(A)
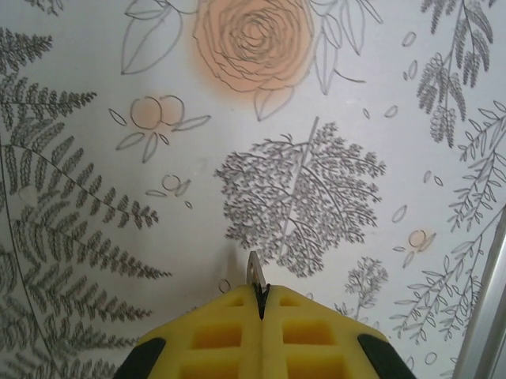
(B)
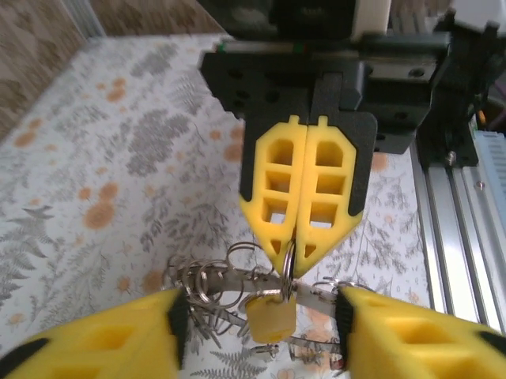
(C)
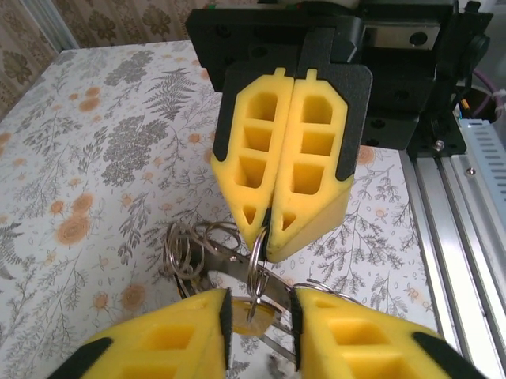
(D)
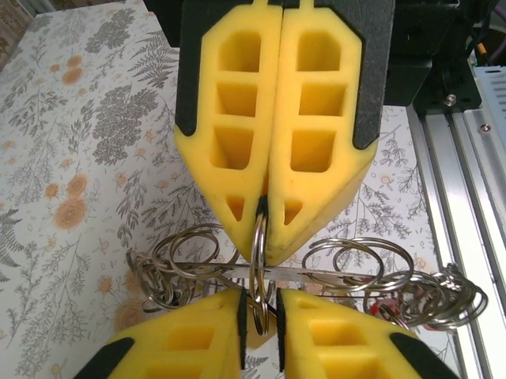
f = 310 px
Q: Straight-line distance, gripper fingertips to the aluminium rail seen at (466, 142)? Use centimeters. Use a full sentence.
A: The aluminium rail seen at (466, 142) is located 36.1 cm from the end effector's fingertips.
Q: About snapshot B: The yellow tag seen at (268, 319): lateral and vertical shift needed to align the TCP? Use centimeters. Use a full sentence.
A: The alignment correction needed for the yellow tag seen at (268, 319) in the tool frame is 0.3 cm to the right and 3.4 cm down.
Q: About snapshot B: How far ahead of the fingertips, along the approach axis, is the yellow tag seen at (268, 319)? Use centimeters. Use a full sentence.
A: Depth-wise, along the approach, the yellow tag seen at (268, 319) lies in front of the fingers by 2.3 cm.
